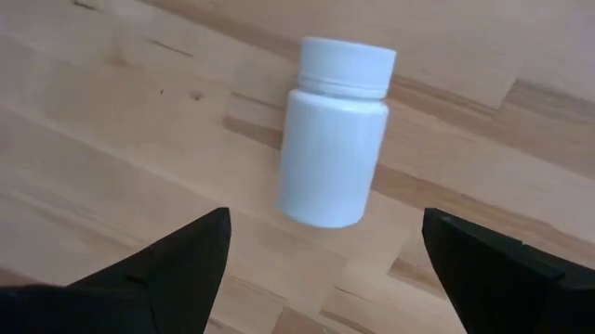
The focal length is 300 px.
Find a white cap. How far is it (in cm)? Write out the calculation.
Position in the image: (346, 68)
Endpoints: (300, 62), (390, 74)
Apparent size = √((390 − 300)² + (74 − 62)²) = 91 px
Real size ≈ 3.2 cm
Depth = focal length × real size / apparent size = 300 × 3.2 / 91 = 10.5 cm
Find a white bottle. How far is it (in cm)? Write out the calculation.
Position in the image: (337, 110)
Endpoints: (320, 227), (347, 42)
Apparent size = √((347 − 320)² + (227 − 42)²) = 187 px
Real size ≈ 6.8 cm
Depth = focal length × real size / apparent size = 300 × 6.8 / 187 = 10.9 cm
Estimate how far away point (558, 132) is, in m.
0.125
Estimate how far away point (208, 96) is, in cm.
15.3
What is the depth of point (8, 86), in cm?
17.9
